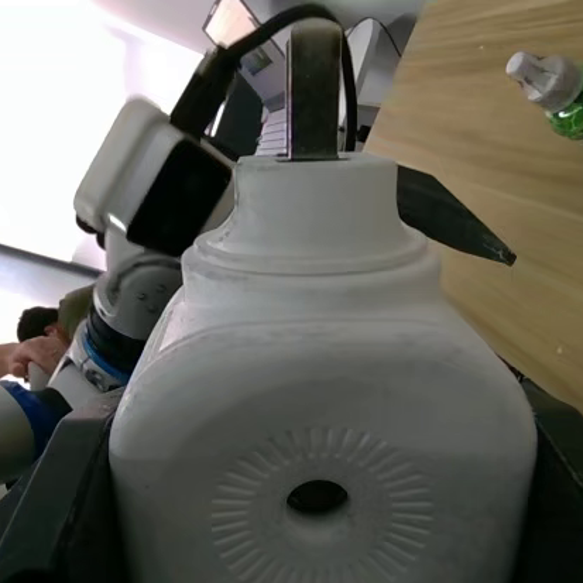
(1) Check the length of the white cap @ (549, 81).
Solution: 1.5in, roughly.
